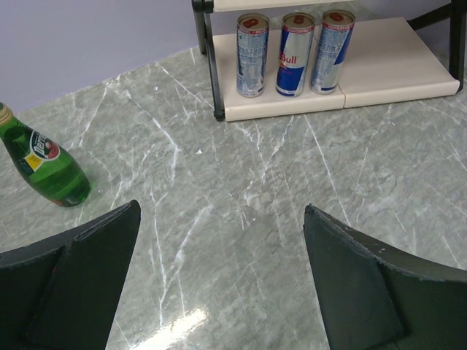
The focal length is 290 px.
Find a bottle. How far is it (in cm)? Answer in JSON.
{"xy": [44, 164], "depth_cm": 37.4}
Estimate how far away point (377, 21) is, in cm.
66.8
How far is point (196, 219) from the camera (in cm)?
43.9
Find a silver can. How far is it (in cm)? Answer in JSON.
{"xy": [252, 25], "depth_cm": 44.2}
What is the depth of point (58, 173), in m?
0.396
